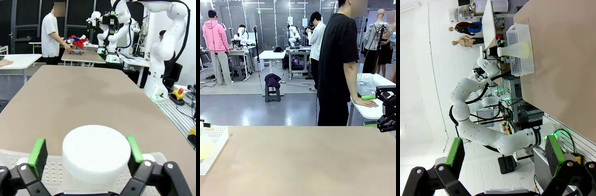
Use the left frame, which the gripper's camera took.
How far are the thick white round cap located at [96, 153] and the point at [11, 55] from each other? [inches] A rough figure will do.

64 in.

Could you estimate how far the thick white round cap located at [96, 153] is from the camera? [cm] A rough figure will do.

9 cm.

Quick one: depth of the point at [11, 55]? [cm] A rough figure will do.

134 cm.

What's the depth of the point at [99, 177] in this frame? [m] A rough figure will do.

0.08 m.

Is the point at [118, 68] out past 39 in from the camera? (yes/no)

Yes.

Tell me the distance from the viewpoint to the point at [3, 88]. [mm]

2664 mm.

